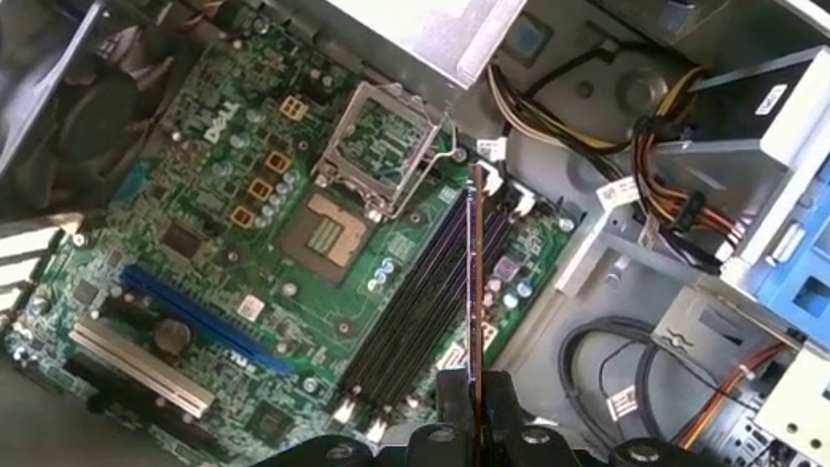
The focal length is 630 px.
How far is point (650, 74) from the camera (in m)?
0.357
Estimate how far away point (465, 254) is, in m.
0.348
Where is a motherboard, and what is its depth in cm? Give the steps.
Pixel: (262, 297)
Edges: (175, 453), (387, 84)
Apparent size = sqrt((387 - 175)**2 + (453 - 84)**2) = 426 px
True size ~ 24.4 cm
Distance = focal length * true size / apparent size = 630 * 24.4 / 426 = 36.1 cm
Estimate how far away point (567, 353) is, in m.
0.369
